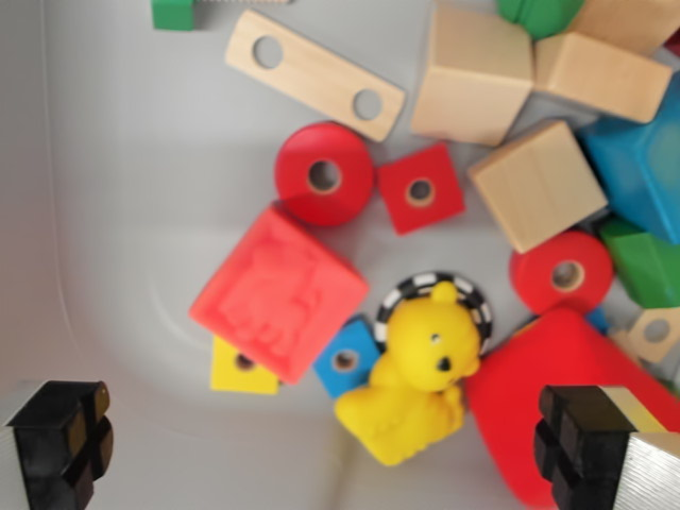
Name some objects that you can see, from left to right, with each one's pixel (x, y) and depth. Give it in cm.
yellow square block with hole: [231, 371]; 28.3 cm
red square block with hole: [281, 295]; 22.2 cm
wooden strip with holes: [308, 72]; 24.4 cm
blue square block with hole: [345, 364]; 28.4 cm
yellow rubber bear toy: [411, 400]; 26.0 cm
black and white ring: [419, 285]; 26.8 cm
red square block with hole: [420, 189]; 26.2 cm
natural wooden block: [477, 79]; 22.3 cm
natural wooden block: [537, 186]; 24.2 cm
red embossed rubber block: [560, 347]; 24.4 cm
natural wooden block: [592, 72]; 20.6 cm
blue square block with hole: [638, 166]; 20.5 cm
green block: [647, 266]; 24.1 cm
natural wooden block: [656, 333]; 28.2 cm

